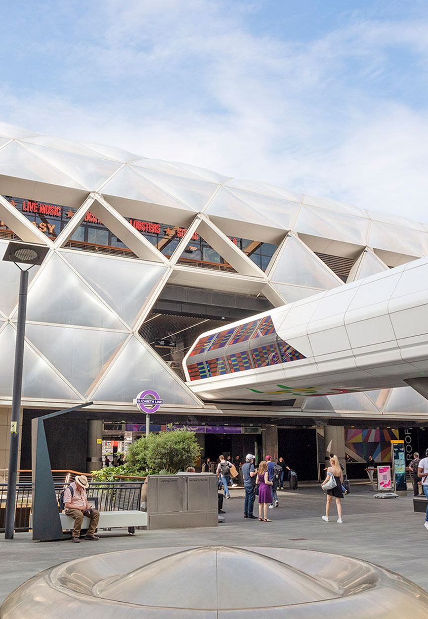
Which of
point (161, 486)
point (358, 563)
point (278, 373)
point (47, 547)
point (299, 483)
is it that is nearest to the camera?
point (358, 563)

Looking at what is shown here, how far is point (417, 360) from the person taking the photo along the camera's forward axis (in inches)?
656

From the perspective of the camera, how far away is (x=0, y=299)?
2369 cm

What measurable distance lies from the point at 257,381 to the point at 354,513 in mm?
7228

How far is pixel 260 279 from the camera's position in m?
28.6

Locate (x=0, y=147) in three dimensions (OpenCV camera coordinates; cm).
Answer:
(-919, -696, 2608)

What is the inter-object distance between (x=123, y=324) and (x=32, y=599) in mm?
20999

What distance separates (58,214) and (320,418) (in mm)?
17233

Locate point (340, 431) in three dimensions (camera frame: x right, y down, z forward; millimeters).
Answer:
(7209, 6952, 34252)

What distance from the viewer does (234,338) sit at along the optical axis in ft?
82.7

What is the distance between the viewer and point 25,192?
2622 cm

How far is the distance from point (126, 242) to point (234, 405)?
30.0 feet

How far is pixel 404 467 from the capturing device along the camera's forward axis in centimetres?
2655

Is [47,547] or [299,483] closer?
[47,547]

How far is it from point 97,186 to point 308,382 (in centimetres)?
1274

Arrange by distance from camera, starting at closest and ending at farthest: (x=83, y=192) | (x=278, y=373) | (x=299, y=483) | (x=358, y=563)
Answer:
(x=358, y=563)
(x=278, y=373)
(x=83, y=192)
(x=299, y=483)

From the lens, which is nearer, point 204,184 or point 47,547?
point 47,547

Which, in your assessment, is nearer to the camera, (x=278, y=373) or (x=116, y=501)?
(x=116, y=501)

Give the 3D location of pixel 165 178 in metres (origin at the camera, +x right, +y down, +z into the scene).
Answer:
(-2.30, -6.26, 28.97)

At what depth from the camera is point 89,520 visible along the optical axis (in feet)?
41.7

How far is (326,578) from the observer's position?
524cm

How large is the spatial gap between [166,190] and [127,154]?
135 inches

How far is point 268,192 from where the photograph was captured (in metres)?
32.0
